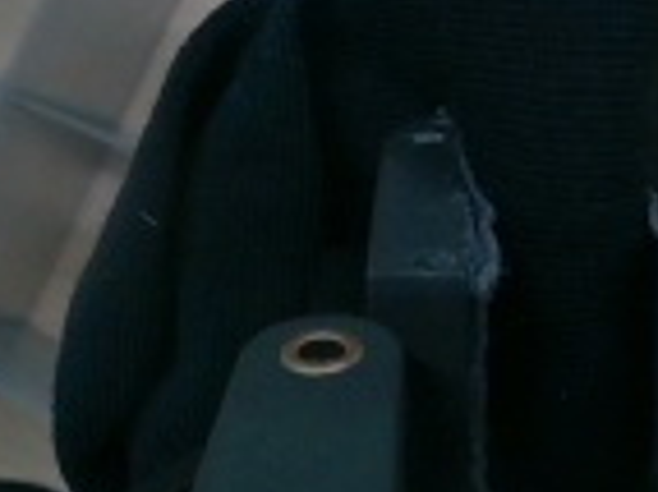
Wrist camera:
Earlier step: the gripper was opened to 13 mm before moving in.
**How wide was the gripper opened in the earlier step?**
The gripper was opened to 13 mm.

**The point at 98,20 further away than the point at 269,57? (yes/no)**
yes

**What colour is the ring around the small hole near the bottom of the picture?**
Dull gold or brass

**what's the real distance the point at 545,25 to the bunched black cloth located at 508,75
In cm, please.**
roughly 0.6 centimetres

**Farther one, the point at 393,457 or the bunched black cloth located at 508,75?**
the bunched black cloth located at 508,75

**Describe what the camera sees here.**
Dark ribbed fabric fills most of the view, with a dark strip that has a frayed edge near the middle. At the bottom is a smooth, rounded dark teal piece with a metal-rimmed hole. A blurry, pale grey and beige background shows on the left.

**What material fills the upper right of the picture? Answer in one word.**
Fabric

